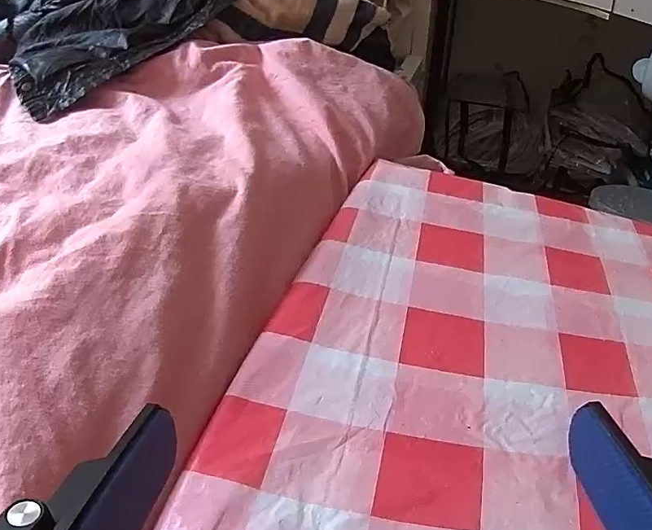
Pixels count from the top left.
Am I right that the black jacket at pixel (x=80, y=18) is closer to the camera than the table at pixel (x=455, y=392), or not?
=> No
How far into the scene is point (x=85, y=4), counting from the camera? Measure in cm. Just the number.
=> 62.1
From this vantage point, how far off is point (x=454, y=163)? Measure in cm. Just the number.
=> 141.2
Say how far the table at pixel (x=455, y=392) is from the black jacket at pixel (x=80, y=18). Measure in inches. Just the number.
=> 28.0
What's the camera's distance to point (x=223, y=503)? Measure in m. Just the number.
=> 0.222
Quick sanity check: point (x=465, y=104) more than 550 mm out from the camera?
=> Yes
